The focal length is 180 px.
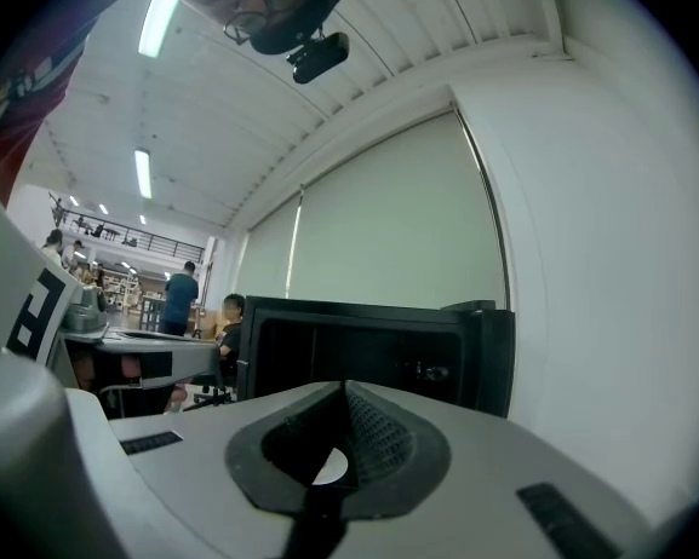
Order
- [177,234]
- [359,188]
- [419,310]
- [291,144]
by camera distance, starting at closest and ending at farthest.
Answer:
1. [419,310]
2. [359,188]
3. [291,144]
4. [177,234]

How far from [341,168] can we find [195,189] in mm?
3106

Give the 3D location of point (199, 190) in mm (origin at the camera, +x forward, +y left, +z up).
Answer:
(2831, 2987, 1849)

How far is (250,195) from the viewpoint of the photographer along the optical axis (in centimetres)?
317.3

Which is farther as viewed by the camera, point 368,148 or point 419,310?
point 368,148

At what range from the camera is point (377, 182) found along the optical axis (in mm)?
1532

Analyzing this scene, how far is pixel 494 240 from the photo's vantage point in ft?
2.824

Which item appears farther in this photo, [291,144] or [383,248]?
[291,144]

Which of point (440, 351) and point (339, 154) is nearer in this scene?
point (440, 351)

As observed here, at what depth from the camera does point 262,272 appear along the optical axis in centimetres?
264.6

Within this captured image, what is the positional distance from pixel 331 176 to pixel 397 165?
0.930 metres

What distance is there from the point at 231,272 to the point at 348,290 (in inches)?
128.58

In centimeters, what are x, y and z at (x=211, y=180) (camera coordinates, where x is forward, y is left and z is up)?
(263.8, 250.5, 186.3)

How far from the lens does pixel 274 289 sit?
226.5cm

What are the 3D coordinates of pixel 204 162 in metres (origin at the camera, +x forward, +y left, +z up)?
(2.204, 2.333, 1.957)

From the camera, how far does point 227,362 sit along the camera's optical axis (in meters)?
1.428

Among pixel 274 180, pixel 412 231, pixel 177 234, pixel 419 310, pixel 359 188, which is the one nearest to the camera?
pixel 419 310

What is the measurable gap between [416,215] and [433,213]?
12.1 centimetres

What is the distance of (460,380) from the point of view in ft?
0.791

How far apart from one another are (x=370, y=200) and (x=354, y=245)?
430 millimetres

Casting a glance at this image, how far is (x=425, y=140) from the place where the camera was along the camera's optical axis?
1285mm

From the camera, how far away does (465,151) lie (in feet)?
3.431

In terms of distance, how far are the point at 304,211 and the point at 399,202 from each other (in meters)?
1.350
